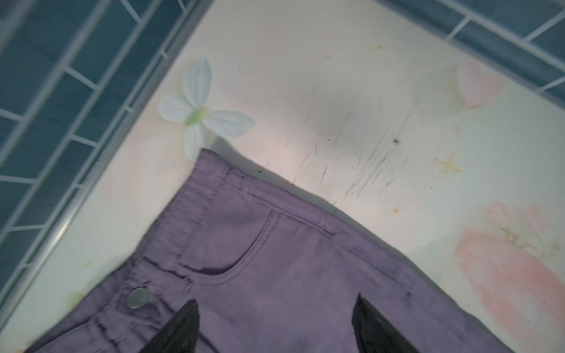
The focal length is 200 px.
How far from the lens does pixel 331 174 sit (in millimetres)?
223

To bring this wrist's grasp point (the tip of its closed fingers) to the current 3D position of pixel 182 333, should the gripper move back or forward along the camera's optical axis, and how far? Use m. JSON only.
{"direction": "back", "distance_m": 0.021}

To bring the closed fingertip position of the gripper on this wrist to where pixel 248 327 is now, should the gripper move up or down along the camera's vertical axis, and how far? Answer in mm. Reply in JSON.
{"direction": "down", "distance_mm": 93}

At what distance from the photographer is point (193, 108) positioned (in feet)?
0.780

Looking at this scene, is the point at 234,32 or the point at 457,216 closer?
the point at 457,216

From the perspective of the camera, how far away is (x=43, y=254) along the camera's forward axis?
231mm

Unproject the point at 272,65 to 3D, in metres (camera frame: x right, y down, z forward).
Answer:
(-0.006, -0.134, 0.238)

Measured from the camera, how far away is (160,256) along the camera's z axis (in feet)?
0.731

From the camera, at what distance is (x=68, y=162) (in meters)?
0.257

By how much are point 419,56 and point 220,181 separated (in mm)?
269

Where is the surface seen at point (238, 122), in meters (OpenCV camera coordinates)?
(-0.046, -0.069, 0.234)

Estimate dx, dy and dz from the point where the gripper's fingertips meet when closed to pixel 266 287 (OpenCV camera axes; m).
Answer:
(-0.012, 0.054, 0.120)

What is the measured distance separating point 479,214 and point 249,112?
27.5 centimetres

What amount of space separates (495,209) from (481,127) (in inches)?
3.34

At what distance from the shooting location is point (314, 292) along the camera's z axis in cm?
21.3

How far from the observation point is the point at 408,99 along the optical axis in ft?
0.744

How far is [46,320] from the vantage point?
224 millimetres

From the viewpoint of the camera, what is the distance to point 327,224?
21.8 cm

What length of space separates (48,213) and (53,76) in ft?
0.575

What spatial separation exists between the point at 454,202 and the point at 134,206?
1.181 ft

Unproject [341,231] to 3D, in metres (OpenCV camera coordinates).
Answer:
(0.070, 0.048, 0.217)

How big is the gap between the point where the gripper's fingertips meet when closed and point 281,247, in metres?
0.124

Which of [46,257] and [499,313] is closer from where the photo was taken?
[499,313]

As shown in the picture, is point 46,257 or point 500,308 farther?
point 46,257

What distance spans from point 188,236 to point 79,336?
15.9cm
